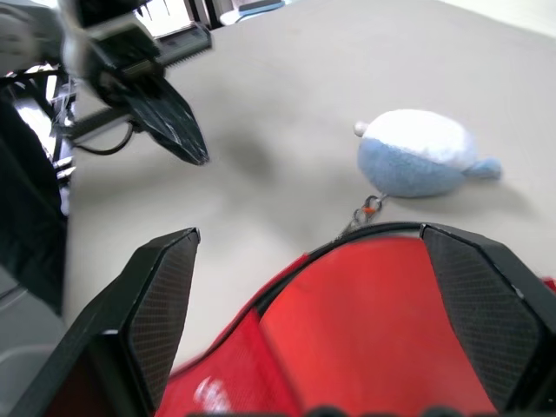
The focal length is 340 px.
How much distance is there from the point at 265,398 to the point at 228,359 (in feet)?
0.105

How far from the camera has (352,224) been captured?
264mm

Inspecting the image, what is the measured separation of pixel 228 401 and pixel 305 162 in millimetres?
207

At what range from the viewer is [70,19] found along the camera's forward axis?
0.653 feet

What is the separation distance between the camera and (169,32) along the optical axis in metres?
0.241

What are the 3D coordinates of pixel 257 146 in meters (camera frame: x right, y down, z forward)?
(-0.016, -0.062, 0.346)

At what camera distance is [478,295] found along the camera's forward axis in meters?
0.076

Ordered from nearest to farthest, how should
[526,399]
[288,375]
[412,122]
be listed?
[526,399]
[288,375]
[412,122]

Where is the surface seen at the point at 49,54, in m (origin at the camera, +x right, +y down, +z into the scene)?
(-0.172, -0.119, 0.261)

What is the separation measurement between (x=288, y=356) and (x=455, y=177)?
17.8cm

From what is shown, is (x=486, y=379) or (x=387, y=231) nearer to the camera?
(x=486, y=379)

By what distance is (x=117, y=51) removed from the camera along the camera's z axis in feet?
0.640

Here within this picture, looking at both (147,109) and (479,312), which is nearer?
(479,312)

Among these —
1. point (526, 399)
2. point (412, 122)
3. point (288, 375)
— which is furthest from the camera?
point (412, 122)

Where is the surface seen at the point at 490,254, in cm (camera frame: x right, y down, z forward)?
(4.7, 1.0, 7.4)

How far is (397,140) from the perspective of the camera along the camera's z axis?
25.7cm

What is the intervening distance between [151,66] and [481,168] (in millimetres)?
250

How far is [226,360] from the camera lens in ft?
0.661

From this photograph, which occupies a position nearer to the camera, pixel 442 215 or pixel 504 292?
pixel 504 292

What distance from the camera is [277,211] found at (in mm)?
286

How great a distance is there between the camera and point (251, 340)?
205 millimetres

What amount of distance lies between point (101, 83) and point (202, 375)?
186 mm
